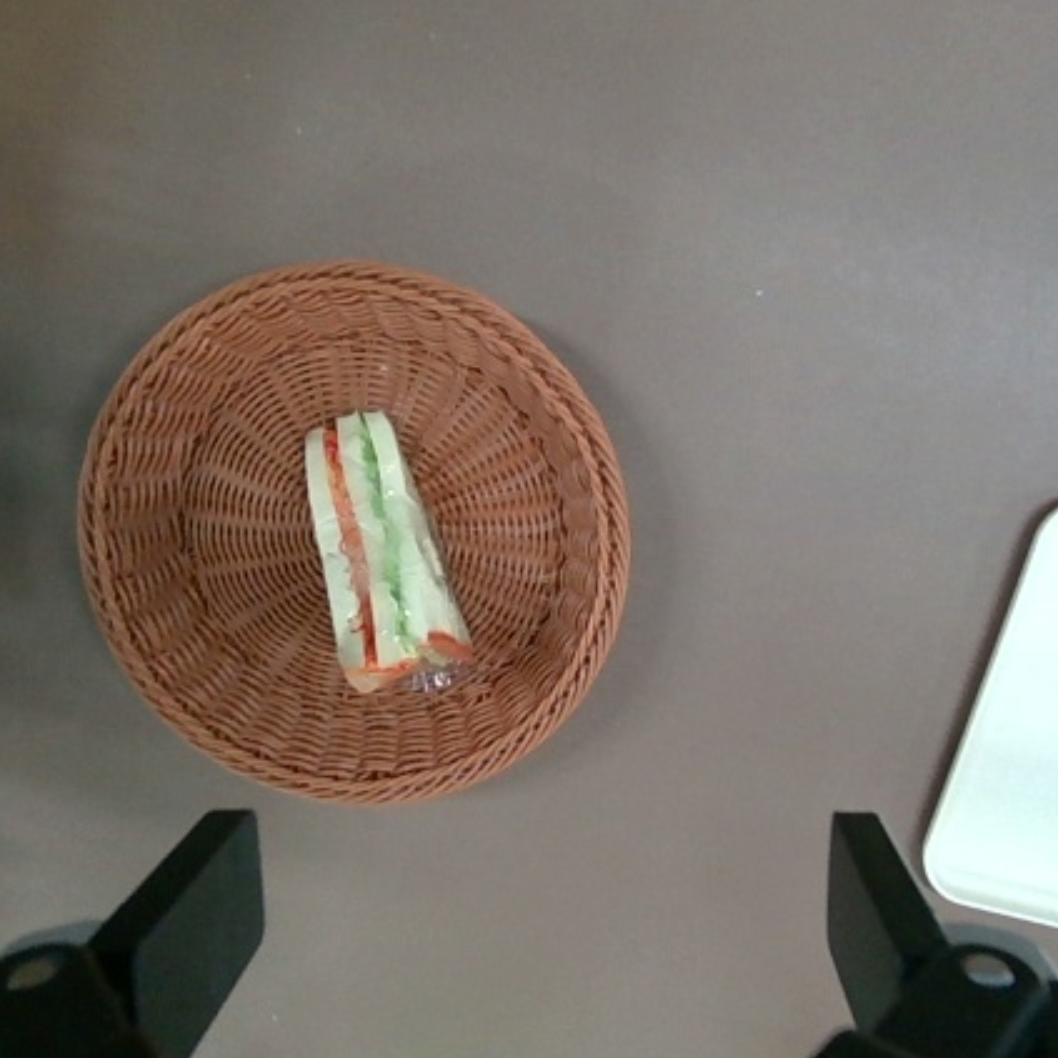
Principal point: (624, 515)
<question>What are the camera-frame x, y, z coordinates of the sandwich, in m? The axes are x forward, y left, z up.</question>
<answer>(0.475, 0.117, -0.021)</answer>
